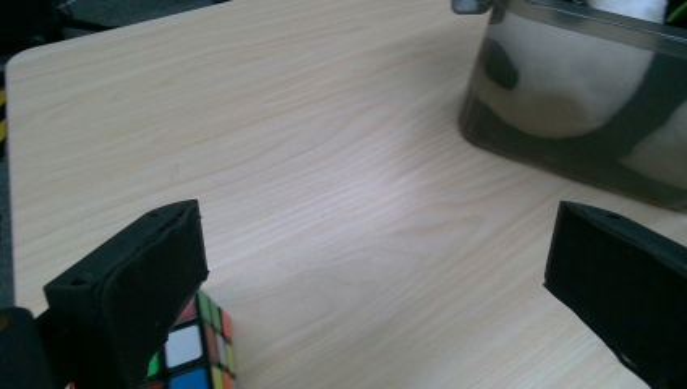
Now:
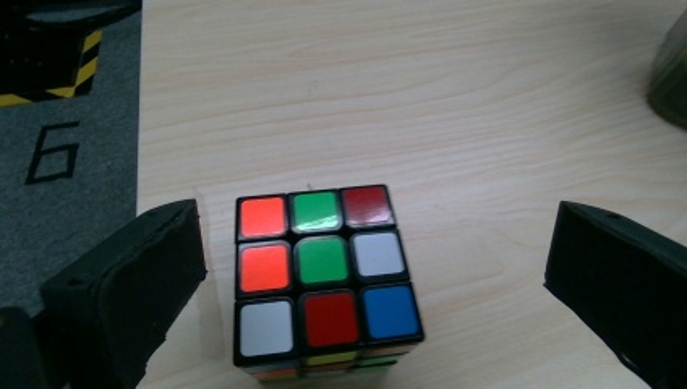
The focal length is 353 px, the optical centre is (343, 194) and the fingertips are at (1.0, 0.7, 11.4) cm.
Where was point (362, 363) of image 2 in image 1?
out of view
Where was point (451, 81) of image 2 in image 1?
[296, 141]
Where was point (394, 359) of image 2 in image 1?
out of view
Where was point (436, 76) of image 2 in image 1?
[284, 139]
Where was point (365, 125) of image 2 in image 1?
[220, 200]
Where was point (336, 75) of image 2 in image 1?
[195, 155]
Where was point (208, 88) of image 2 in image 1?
[78, 191]
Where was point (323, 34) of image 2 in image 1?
[183, 115]
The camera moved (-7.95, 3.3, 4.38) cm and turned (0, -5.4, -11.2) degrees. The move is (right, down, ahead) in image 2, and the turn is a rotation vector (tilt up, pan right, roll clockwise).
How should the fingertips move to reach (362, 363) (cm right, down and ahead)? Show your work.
Same point in image 1: out of view, so can't triangulate
Depth by eye ≈ 12.9 cm
Right of the camera = (x − centre x) × depth ÷ focal length = (362 − 343) × 12.9 ÷ 353 = 0.7 cm
Down from the camera = (y − centre y) × depth ÷ focal length = (363 − 194) × 12.9 ÷ 353 = 6.2 cm
From the fingertips = (right, down, depth) − fingertips = (0.7, 6.2, 12.9) − (1.0, 0.7, 11.4) = (-0.3, 5.5, 1.5) cm
Would the fingertips close on that exact spot? no
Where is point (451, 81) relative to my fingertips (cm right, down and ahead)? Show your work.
Same point in image 1: (296, 141)
Lens distortion: small
With the camera's turn undone = (296, 141) rotated by (0, 5.4, 11.2) degrees = (340, 137)
Disparity in x = 340 − 451 = -111 px
Pixels from centre = 340 − 343 = -3 px
Depth = (focal length × move right − pixels from centre × move ahead) ÷ disparity = (353 × (-7.95) − (-3) × 4.38) ÷ (-111) = (-2806.35 − (-13.14)) ÷ (-111) = -2793.21 ÷ (-111) = 25.2 cm
Right of the camera = (x − centre x) × depth ÷ focal length = (451 − 343) × 25.2 ÷ 353 = 7.7 cm
Down from the camera = (y − centre y) × depth ÷ focal length = (81 − 194) × 25.2 ÷ 353 = -8.1 cm
From the fingertips = (right, down, depth) − fingertips = (7.7, -8.1, 25.2) − (1.0, 0.7, 11.4) = (6.7, -8.8, 13.8) cm
Would the fingertips close on that exact spot? no
